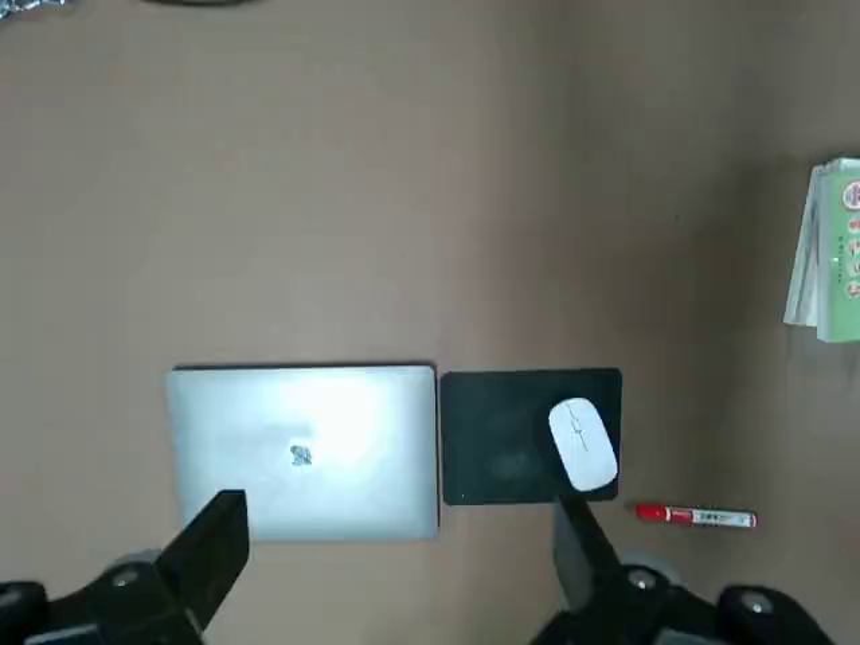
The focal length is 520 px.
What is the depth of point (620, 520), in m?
0.626
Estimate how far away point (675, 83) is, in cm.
54.4
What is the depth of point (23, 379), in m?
0.597
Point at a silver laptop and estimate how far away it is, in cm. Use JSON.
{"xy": [329, 446], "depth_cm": 60.1}
